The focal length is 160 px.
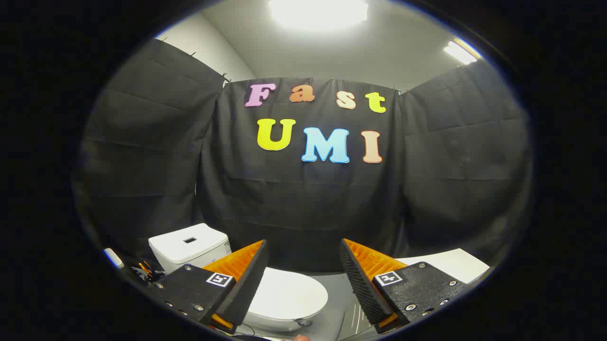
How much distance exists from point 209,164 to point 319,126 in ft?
3.32

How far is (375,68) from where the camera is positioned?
71.12 inches

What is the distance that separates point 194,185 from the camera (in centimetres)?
107.1

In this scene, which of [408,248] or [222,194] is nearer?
[408,248]

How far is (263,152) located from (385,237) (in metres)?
1.29

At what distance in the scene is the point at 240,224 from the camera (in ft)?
3.72

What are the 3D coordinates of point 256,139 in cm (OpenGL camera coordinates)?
(-43.2, 36.2, -122.6)

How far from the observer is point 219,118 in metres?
1.20

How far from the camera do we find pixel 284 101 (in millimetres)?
1283

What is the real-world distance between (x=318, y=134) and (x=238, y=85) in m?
1.14

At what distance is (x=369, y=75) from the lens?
2.04 meters

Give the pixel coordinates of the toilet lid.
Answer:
[289,296]

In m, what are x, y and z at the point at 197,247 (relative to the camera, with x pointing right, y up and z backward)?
(-0.415, -0.305, -0.416)

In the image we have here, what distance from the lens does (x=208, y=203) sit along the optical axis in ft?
3.65

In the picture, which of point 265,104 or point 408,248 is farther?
point 265,104

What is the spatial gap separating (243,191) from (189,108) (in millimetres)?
1032

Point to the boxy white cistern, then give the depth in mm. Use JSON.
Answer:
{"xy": [189, 247], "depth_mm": 391}

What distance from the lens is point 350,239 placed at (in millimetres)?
1109

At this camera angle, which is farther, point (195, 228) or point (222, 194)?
point (222, 194)
